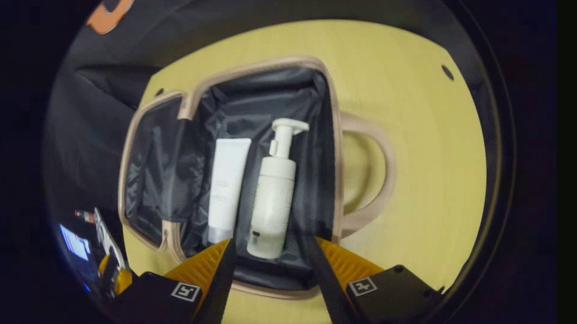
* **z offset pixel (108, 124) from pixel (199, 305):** 39.1 cm
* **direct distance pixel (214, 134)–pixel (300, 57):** 18.0 cm
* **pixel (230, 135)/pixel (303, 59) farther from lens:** pixel (230, 135)
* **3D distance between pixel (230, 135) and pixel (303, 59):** 15.8 cm
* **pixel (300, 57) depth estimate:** 21.8 cm
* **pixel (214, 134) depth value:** 28.7 cm
